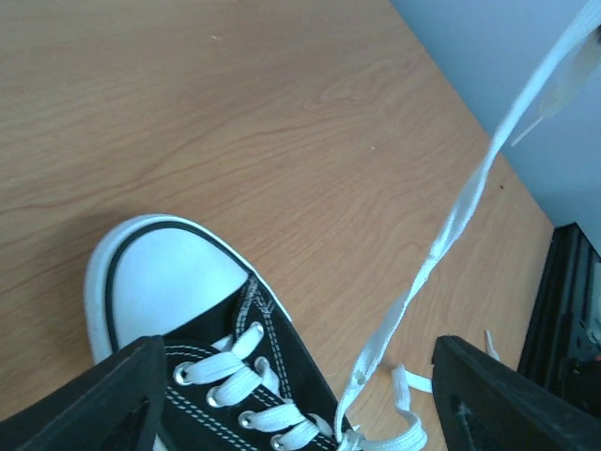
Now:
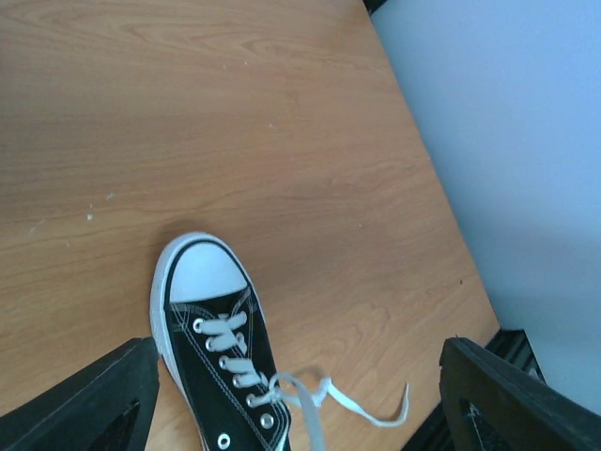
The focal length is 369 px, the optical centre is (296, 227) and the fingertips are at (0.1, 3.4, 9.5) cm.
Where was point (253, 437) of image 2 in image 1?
out of view
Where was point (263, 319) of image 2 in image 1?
[287, 317]
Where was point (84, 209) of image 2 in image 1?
out of view
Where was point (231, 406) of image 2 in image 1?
out of view
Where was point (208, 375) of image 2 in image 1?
[225, 444]
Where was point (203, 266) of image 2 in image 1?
[165, 269]
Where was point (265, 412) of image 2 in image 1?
out of view
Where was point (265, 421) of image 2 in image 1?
out of view
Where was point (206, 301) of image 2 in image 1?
[185, 327]
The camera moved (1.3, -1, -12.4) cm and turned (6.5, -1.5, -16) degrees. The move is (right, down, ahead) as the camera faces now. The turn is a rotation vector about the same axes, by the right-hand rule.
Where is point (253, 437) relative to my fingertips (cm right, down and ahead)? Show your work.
In image 1: out of view, so can't triangulate
Estimated depth ≈ 26.6 cm
Right of the camera ≈ -3.1 cm
Down from the camera ≈ 15.3 cm
From the fingertips = (right, down, depth) − fingertips = (-3.1, 15.3, 26.6) − (0.1, 3.4, 9.5) = (-3.2, 11.9, 17.1) cm
Is that point where the fingertips would close? no
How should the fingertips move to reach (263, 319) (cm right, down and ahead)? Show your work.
In image 1: (287, 317)
Lens distortion: small
Without the rotation = (287, 317) rotated by (-6.5, 1.5, 16) degrees = (265, 357)
Disparity in y = 357 − 319 = 38 px
Pixels from centre = 357 − 227 = 130 px
Depth = (focal length × move down − pixels from centre × move ahead) ÷ disparity = (369 × (-1) − 130 × (-12.4)) ÷ 38 = (-369 − (-1612)) ÷ 38 = 1243 ÷ 38 = 32.7 cm
Right of the camera = (x − centre x) × depth ÷ focal length = (263 − 296) × 32.7 ÷ 369 = -2.9 cm
Down from the camera = (y − centre y) × depth ÷ focal length = (319 − 227) × 32.7 ÷ 369 = 8.2 cm
From the fingertips = (right, down, depth) − fingertips = (-2.9, 8.2, 32.7) − (0.1, 3.4, 9.5) = (-3.0, 4.8, 23.2) cm
Is that point where the fingertips would close? no
